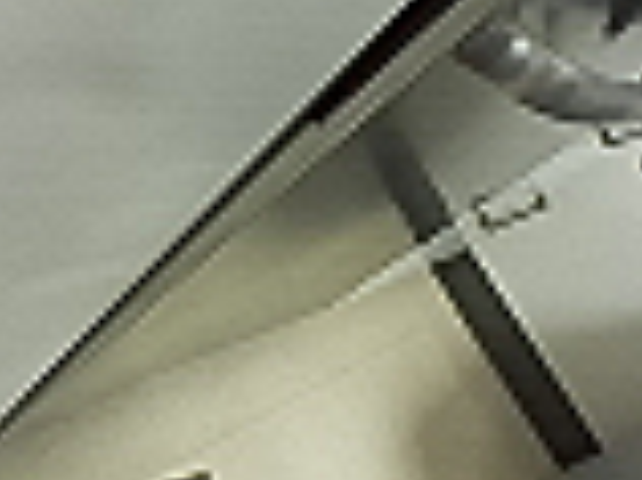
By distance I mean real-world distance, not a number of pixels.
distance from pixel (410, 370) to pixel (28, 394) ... 0.91 m.
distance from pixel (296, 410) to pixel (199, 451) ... 0.20 m.
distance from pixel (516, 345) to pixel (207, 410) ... 0.74 m.
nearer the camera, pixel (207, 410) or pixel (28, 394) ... Pixel (28, 394).
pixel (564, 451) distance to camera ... 1.57 m.
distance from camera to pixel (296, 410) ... 1.22 m.
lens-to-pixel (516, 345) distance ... 1.58 m.
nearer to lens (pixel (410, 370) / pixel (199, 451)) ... Pixel (199, 451).
